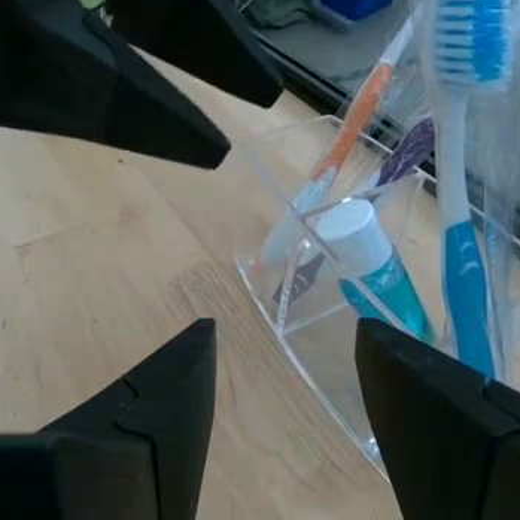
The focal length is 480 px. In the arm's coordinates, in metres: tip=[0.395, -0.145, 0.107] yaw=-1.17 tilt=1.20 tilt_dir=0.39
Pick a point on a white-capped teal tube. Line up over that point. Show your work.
White-capped teal tube: pixel (374, 271)
Where the gripper would land: (258, 517)
Gap right in the image ≈ 0.040 m
Gap up in the image ≈ 0.058 m
Image right, in the arm's axes = (cos(yaw), sin(yaw)) = (cos(-1.17), sin(-1.17)) = (0.390, -0.921)
Image up, in the arm's axes = (-sin(yaw), cos(yaw)) = (0.921, 0.390)
Move = gap right × image right + gap up × image up = 0.040 × (0.390, -0.921) + 0.058 × (0.921, 0.390) = (0.069, -0.014) m
Goal = tip + move = (0.395, -0.145) + (0.069, -0.014) = (0.464, -0.159) m
Length of the move = √(0.069² + (-0.014)²) = 0.070 m
Lined up before moving (within 0.02 m)? 0.070 ≥ 0.02, so no
